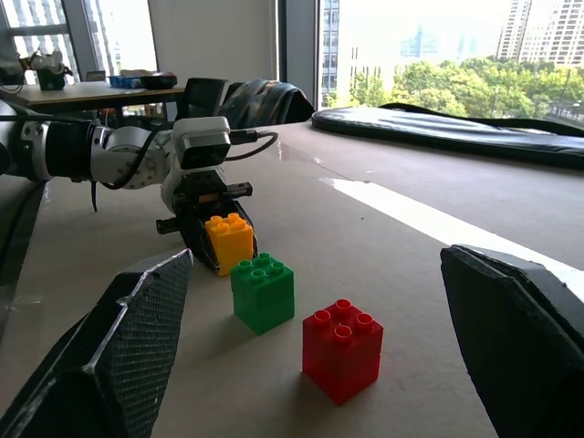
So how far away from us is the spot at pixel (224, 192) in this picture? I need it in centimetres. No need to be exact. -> 35 centimetres
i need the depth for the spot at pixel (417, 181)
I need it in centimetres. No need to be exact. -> 49 centimetres
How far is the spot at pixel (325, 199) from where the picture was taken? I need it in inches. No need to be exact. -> 17 inches
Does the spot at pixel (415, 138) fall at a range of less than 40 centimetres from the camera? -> no
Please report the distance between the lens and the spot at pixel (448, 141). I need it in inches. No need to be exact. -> 25 inches
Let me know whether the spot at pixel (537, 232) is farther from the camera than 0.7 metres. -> no
